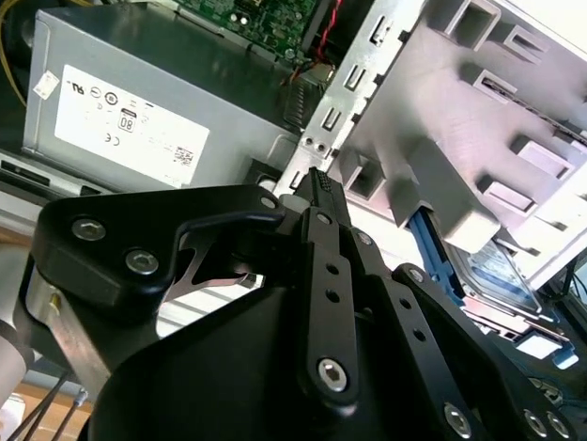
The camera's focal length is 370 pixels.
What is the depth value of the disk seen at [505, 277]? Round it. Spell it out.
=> thirty-one centimetres
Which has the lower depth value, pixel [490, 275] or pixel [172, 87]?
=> pixel [172, 87]
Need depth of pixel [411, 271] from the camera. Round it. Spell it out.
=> twelve centimetres
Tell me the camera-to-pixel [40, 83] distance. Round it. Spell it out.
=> nineteen centimetres
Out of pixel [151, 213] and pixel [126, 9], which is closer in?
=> pixel [151, 213]
